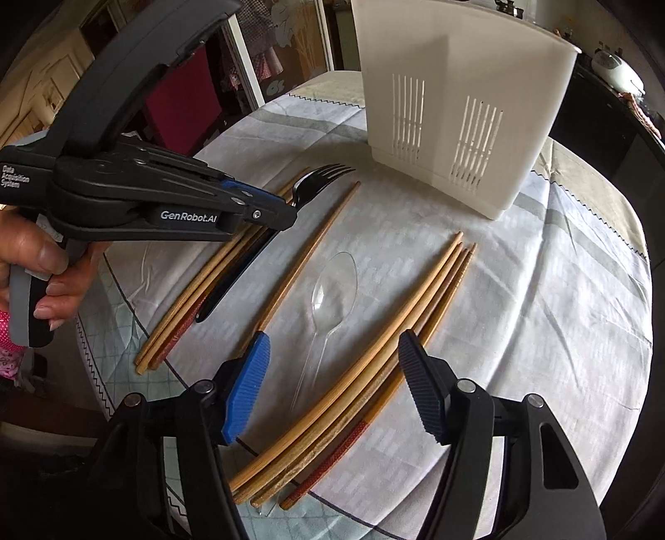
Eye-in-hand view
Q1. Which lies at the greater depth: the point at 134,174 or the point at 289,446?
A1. Looking at the point at 134,174 and the point at 289,446, the one further back is the point at 289,446.

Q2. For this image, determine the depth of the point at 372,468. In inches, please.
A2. The point at 372,468 sits 4.7 inches from the camera.

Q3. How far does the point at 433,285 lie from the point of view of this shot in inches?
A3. In this image, the depth of the point at 433,285 is roughly 6.3 inches.

